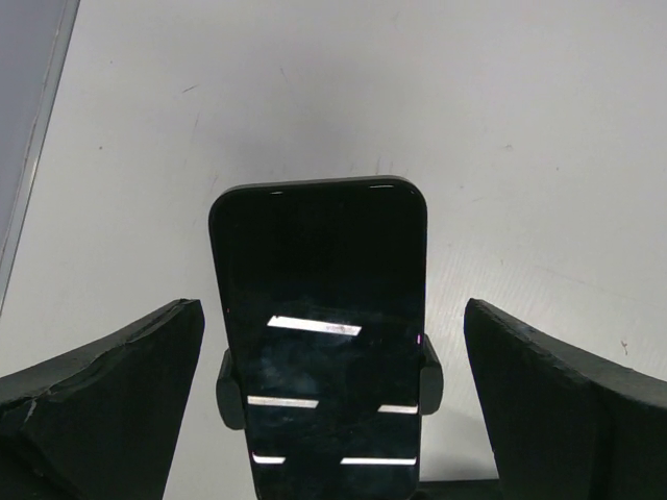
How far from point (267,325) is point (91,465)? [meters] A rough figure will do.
It comes to 0.08 meters.
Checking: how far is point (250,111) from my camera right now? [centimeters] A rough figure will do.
Depth: 37 centimeters.
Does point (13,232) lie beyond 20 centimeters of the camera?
yes
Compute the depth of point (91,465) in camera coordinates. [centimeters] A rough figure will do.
I'd say 8 centimeters.
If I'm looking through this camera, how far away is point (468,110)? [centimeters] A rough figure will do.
Its depth is about 35 centimeters.
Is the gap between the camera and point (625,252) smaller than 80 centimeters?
yes
